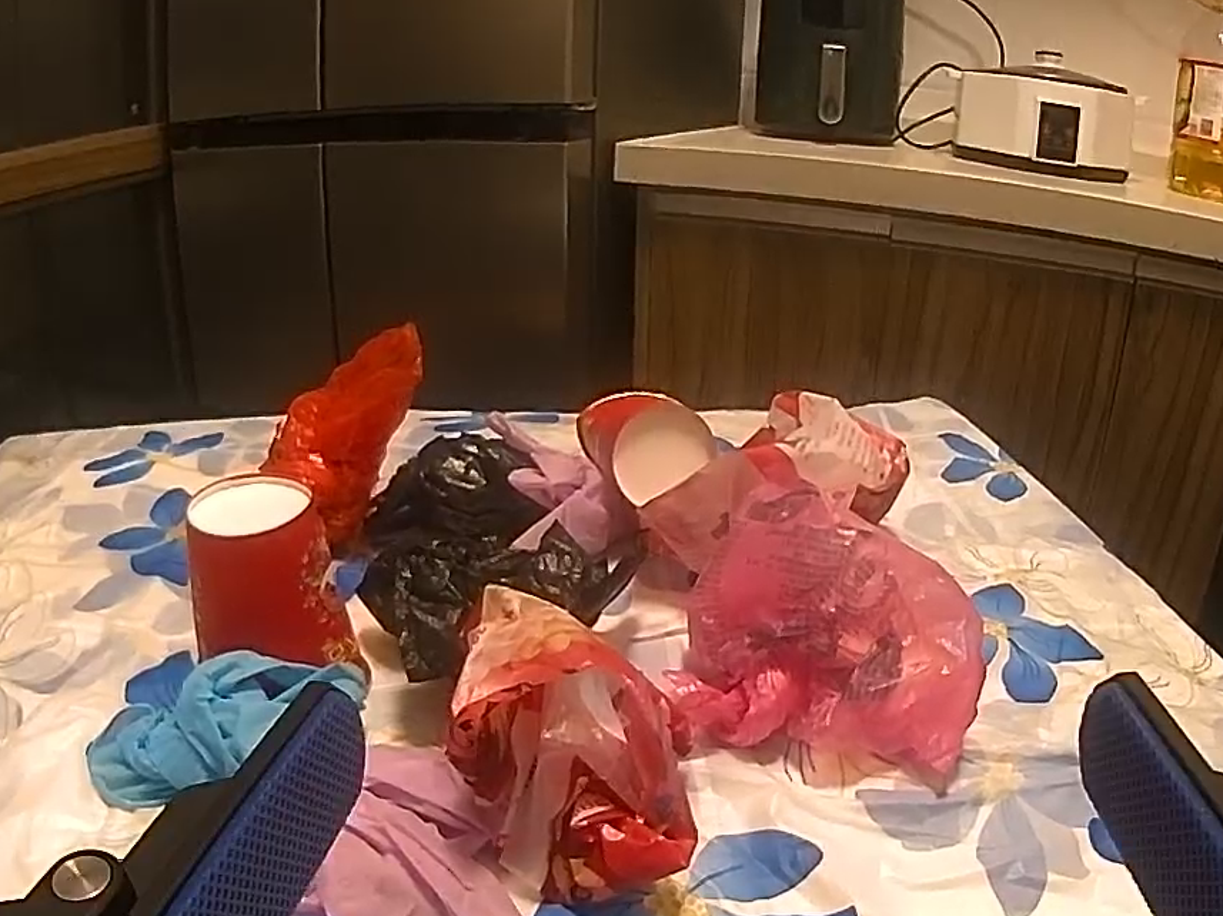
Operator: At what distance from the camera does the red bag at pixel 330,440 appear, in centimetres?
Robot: Maybe 40.2 centimetres.
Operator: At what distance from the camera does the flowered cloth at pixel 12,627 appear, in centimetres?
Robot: Maybe 32.0 centimetres.
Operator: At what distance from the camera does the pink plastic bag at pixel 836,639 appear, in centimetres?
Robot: Maybe 31.3 centimetres.
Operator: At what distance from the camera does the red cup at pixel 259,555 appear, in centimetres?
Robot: Maybe 28.5 centimetres.
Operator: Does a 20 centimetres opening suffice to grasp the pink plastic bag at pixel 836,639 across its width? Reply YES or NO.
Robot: YES
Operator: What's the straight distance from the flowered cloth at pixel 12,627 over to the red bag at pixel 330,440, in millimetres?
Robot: Close to 196 millimetres.
